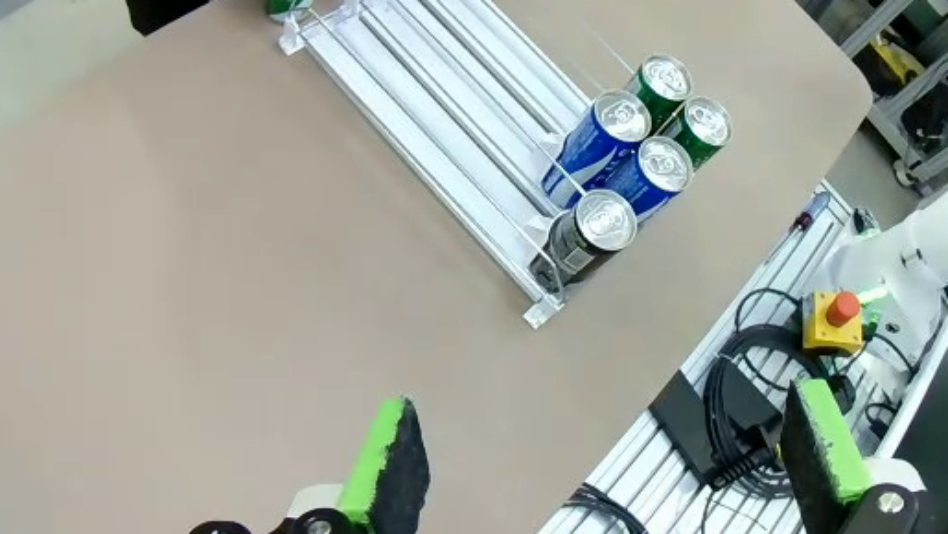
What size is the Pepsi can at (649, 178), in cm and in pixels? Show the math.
Real size: about 6.3 cm
Endpoints: (628, 199), (681, 148)
Size in the image = sqrt((681 - 628)^2 + (199 - 148)^2) = 74 px
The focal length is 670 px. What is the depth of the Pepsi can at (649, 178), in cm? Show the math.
Distance from the camera = focal length * real size / size in the image = 670 * 6.3 / 74 = 57.0 cm
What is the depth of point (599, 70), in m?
0.756
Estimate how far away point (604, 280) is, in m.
0.645
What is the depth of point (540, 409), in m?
0.568
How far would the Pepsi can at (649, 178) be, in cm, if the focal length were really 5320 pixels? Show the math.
Distance from the camera = focal length * real size / size in the image = 5320 * 6.3 / 74 = 452.9 cm
